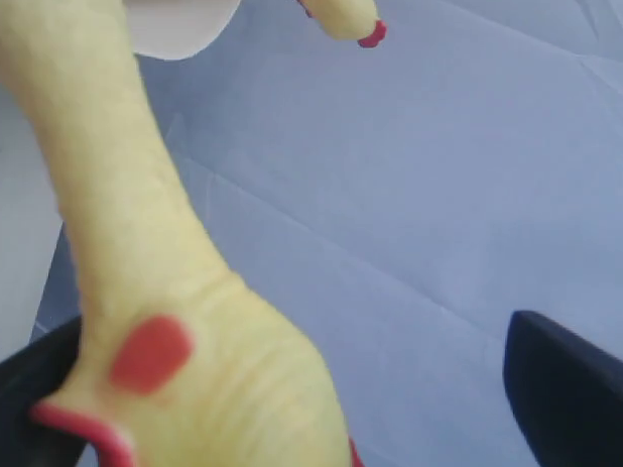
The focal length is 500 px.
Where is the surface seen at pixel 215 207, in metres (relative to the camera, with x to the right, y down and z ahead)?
(-0.110, -0.030, 0.563)

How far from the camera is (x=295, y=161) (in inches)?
20.38

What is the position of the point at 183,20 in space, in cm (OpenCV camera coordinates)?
(-8.1, -13.5, 31.1)

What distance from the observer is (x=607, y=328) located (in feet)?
1.454

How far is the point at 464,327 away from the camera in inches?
19.16

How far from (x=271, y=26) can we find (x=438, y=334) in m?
0.351

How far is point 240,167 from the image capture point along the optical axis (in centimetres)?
54.2

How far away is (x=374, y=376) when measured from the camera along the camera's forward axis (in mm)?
530

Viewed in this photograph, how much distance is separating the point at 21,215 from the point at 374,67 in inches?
14.14

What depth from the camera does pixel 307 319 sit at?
1.792ft

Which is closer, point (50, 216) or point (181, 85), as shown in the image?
point (50, 216)

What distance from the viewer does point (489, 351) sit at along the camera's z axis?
48.2 cm

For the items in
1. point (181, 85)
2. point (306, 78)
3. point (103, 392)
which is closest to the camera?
point (103, 392)

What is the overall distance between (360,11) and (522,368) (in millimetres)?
267

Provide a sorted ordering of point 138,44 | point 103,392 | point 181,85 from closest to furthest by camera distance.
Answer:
point 103,392 → point 138,44 → point 181,85

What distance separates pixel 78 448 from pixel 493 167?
16.49 inches

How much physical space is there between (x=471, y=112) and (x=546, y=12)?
0.324 feet

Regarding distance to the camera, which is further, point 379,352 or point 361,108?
point 379,352

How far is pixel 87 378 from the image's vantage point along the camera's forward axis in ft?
0.347

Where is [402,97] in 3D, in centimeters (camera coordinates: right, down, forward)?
(8.7, -12.9, 46.9)

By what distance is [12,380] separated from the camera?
86 mm

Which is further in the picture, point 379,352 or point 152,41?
point 379,352

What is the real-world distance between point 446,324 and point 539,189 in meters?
0.154
